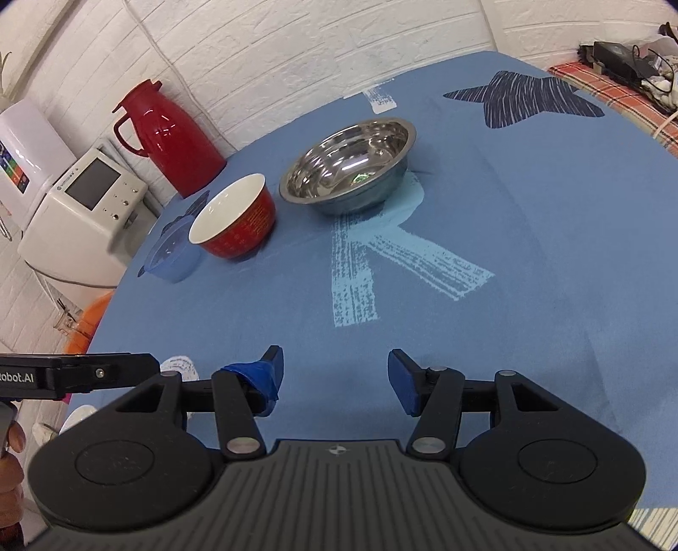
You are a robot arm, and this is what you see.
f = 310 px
Query: Tell me whether the surface at (279, 114) is closer to the camera than the red bowl at (235, 224). Reply YES or NO.
Result: NO.
Query: Is the orange basin at (91, 322) or is the white appliance at (85, 212) the farther one from the camera?
Result: The orange basin.
Query: Does the gap between the lens and the steel bowl at (351, 170) exceed 18 centimetres? Reply YES or NO.
Result: YES.
Query: Distance from the white appliance at (85, 212) to the steel bowl at (351, 170)?
Result: About 65.6 centimetres.
Query: What's the depth to the surface at (546, 74)?
Result: About 32.7 centimetres.
Query: Depth of the surface at (199, 240) from the viewer?
Result: About 33.3 centimetres.
Query: Compare the depth of the surface at (540, 322) and the surface at (348, 304). Which is farther?
Result: The surface at (348, 304).
